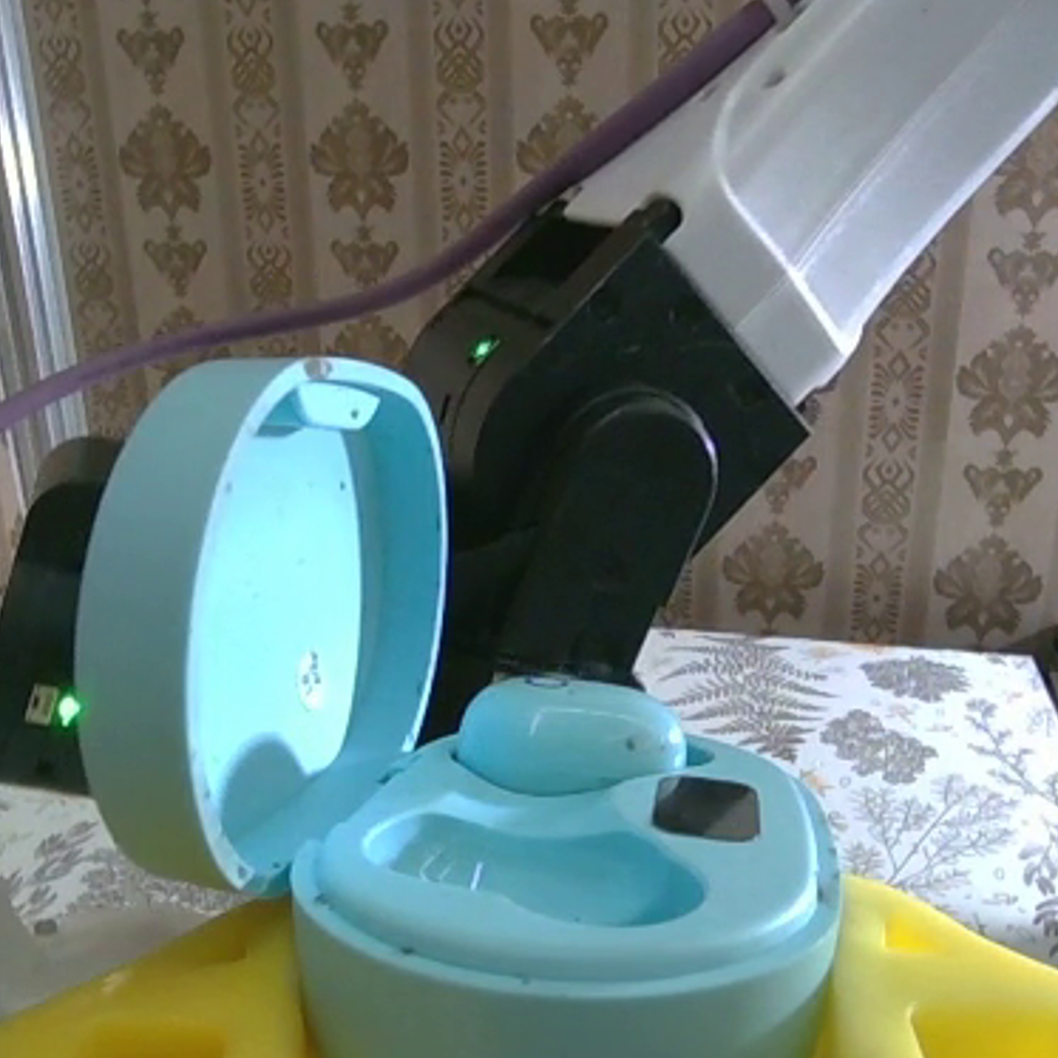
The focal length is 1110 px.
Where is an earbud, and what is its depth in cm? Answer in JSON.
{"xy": [540, 736], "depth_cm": 9.4}
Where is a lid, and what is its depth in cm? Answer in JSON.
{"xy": [265, 565], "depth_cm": 9.2}
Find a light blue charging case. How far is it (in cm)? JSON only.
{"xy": [673, 926], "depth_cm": 6.7}
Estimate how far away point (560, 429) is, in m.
0.212
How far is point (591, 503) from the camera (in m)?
0.206
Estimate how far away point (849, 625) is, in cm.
75.9
